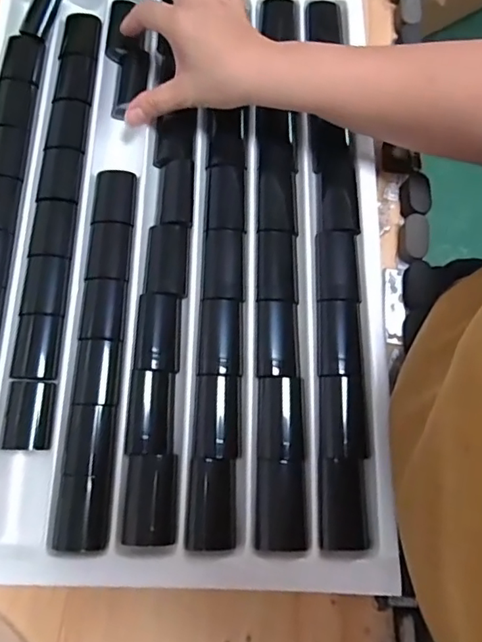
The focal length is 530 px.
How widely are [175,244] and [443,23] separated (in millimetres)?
1195

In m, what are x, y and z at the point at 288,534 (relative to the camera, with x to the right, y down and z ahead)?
(0.032, 0.138, 0.368)

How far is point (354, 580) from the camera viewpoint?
360mm

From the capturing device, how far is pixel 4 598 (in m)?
0.375

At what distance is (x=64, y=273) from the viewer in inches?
16.05

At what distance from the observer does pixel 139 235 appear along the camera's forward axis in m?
0.414

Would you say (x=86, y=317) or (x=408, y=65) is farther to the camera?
(x=86, y=317)

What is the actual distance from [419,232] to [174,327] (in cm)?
20.8

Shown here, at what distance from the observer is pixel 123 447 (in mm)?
382

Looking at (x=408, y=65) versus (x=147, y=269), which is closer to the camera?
(x=408, y=65)

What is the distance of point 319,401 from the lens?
1.278 ft

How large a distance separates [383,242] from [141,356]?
21.8 centimetres

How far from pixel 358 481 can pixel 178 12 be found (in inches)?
14.57

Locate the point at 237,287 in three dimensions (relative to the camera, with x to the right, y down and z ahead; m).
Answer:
(-0.002, -0.030, 0.404)

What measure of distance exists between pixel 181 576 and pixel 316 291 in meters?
0.216

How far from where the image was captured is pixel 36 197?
16.50 inches

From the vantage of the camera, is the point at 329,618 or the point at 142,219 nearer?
the point at 329,618

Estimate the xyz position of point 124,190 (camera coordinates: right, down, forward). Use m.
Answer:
(-0.094, -0.111, 0.423)

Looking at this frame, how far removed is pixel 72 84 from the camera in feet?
1.452

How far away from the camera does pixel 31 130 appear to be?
434 millimetres

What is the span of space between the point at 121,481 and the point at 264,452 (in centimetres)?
10.0
